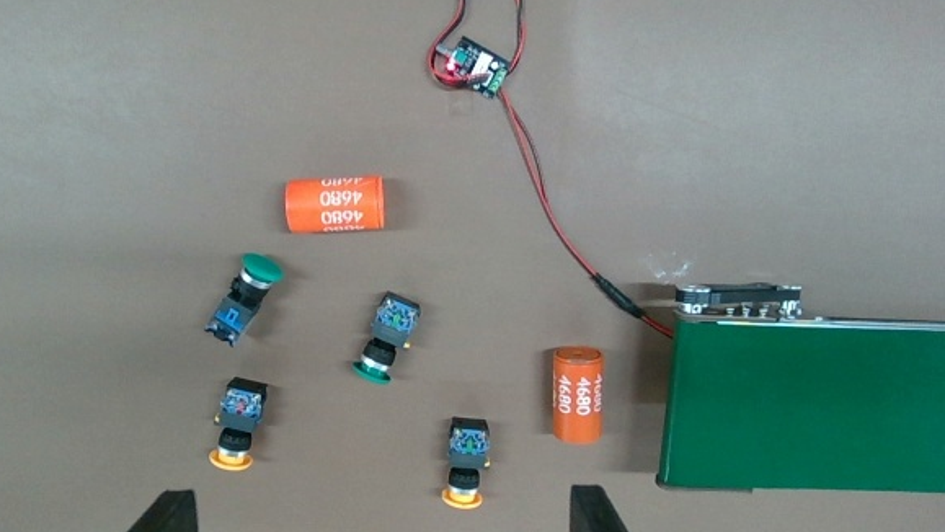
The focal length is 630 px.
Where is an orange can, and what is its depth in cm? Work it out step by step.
Position in the image: (330, 203)
Edge pixels: (285, 207), (382, 202)
Span in the image = sqrt((382 - 285)^2 + (207 - 202)^2) = 97 px
True span ≈ 8.1 cm
Depth = focal length * true span / span in the image = 630 * 8.1 / 97 = 52.6 cm
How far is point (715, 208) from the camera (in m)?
0.58
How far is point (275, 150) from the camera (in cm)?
56.6
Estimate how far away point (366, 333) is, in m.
0.60
